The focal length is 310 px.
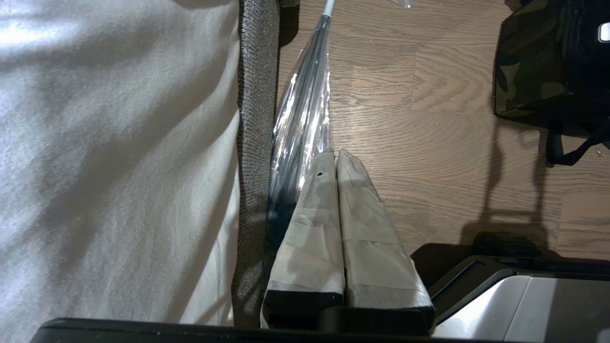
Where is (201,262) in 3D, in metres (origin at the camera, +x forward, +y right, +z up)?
(0.200, -0.067, -0.056)

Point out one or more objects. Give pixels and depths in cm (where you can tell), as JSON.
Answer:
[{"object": "grey sofa", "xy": [254, 95], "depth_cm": 32.1}, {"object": "clear plastic sleeve", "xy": [305, 110]}]

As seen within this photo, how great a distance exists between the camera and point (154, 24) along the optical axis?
0.143 m

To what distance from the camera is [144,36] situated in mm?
139

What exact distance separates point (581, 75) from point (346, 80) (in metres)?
0.354

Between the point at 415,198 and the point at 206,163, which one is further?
the point at 415,198

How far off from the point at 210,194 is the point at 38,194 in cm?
10.6

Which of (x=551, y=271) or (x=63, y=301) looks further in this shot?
(x=551, y=271)

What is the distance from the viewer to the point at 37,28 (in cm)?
10.8

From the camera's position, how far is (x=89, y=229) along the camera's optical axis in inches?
4.90

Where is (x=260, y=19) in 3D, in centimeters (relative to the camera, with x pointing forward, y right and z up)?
(32.1, -4.7, 16.3)

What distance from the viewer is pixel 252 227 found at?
361mm

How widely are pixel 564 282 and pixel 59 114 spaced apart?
1.718 feet

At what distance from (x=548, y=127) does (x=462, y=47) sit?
21.7 centimetres

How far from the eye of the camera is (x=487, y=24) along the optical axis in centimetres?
59.3

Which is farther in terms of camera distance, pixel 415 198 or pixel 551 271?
pixel 415 198

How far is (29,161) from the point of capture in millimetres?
108

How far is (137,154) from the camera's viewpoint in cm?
14.5
